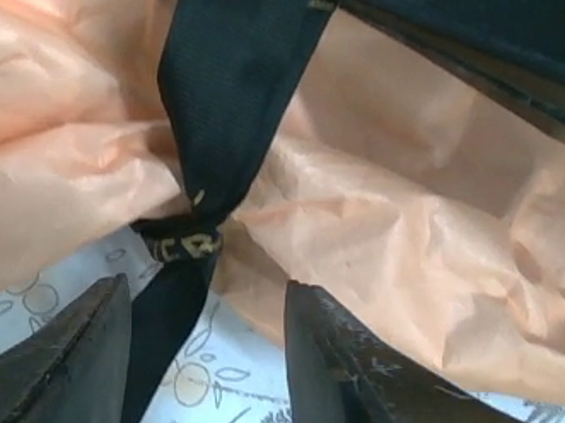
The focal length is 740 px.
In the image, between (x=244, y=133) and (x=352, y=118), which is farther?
(x=352, y=118)

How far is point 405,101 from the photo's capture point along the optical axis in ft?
0.757

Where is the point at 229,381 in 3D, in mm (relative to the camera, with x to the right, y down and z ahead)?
(-17, 52, 225)

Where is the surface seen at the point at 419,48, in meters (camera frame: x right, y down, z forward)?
(0.028, -0.034, 0.155)

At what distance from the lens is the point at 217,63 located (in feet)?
0.503

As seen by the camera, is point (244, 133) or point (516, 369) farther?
point (516, 369)

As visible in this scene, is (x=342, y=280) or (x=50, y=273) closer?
(x=342, y=280)

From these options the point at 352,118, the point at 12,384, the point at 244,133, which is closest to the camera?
the point at 12,384

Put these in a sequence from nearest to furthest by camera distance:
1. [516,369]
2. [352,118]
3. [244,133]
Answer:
1. [244,133]
2. [516,369]
3. [352,118]

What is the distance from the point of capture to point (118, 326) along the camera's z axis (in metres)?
0.135

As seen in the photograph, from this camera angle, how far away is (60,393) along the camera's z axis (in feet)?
0.279

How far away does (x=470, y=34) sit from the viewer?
5.45 inches

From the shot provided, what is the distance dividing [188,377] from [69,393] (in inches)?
5.33

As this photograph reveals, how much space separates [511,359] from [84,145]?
0.119m

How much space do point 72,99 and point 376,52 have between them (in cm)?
11.2

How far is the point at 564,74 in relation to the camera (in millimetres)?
129

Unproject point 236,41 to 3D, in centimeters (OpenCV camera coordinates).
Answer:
(-1.0, -3.5, 15.2)

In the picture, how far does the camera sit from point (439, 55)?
153 millimetres

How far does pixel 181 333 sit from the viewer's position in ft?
0.689

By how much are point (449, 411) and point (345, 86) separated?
161 mm

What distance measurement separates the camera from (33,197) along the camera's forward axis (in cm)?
14.3

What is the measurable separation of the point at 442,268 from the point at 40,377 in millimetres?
121
